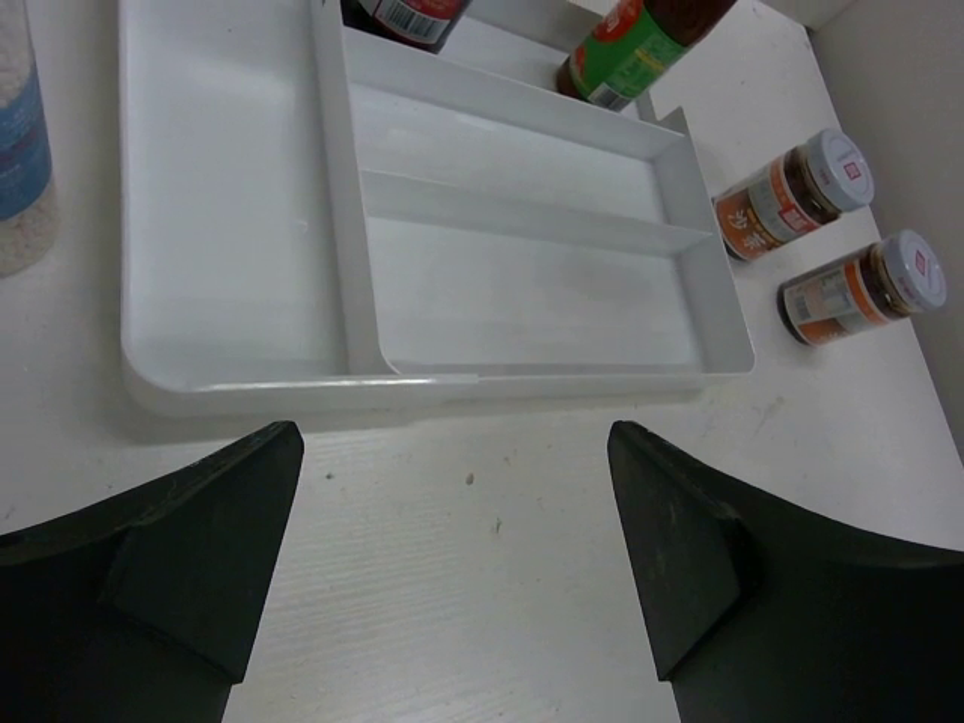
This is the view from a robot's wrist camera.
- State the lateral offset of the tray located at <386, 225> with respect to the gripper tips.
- 3.9 cm left
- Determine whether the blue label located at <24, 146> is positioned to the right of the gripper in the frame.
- no
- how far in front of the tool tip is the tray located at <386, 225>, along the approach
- 17.0 cm
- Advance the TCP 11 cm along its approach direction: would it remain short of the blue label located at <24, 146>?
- no
